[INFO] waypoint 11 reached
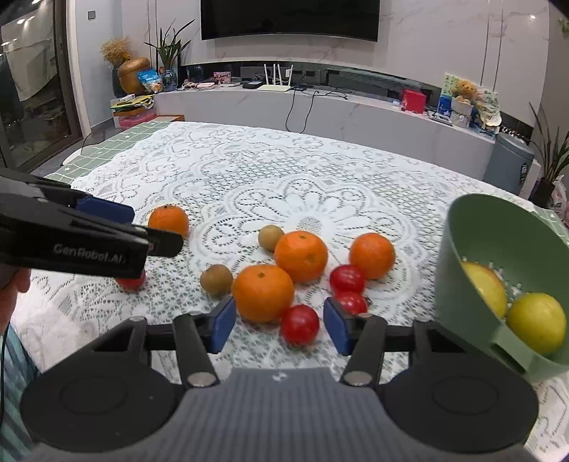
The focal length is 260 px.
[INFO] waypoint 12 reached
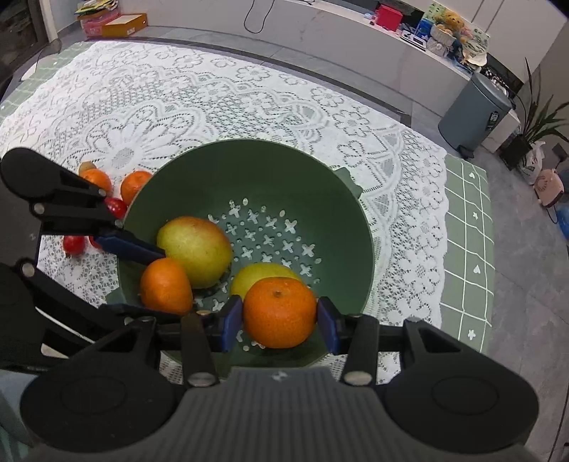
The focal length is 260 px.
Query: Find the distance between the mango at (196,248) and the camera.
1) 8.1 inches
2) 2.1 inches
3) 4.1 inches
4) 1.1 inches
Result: 1) 8.1 inches
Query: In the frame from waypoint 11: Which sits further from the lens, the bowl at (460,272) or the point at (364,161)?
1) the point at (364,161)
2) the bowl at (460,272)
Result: 1) the point at (364,161)
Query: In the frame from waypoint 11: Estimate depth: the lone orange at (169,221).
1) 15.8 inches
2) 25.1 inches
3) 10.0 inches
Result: 3) 10.0 inches
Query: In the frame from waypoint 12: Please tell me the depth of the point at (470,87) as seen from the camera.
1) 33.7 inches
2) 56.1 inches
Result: 1) 33.7 inches
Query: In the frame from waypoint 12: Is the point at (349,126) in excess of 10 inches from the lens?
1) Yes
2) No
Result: 1) Yes
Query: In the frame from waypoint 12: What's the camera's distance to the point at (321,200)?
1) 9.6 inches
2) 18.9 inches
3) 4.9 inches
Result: 1) 9.6 inches
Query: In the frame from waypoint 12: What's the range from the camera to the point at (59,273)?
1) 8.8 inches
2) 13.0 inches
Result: 1) 8.8 inches
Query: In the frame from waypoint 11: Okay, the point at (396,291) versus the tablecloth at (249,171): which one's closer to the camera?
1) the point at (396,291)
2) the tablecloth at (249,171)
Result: 1) the point at (396,291)
